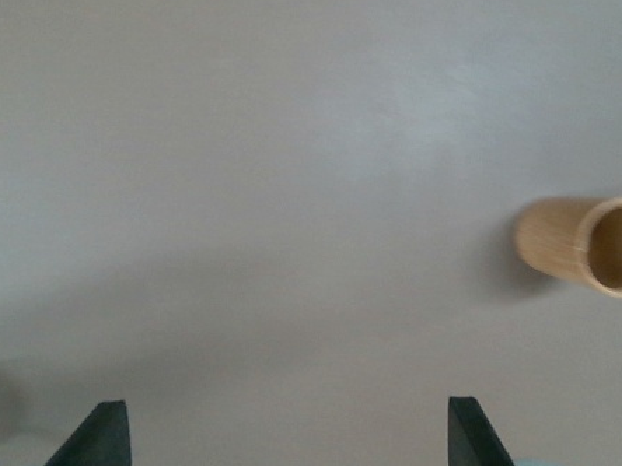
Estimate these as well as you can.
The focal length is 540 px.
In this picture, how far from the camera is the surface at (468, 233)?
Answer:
Approximately 54.7 centimetres.
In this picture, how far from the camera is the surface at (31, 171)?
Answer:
Approximately 53.3 centimetres.
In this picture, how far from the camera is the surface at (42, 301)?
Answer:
Approximately 54.7 centimetres.
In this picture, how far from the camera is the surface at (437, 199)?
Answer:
Approximately 54.3 centimetres.
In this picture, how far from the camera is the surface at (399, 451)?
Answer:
Approximately 57.1 centimetres.
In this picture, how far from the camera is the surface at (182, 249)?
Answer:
Approximately 54.4 centimetres.
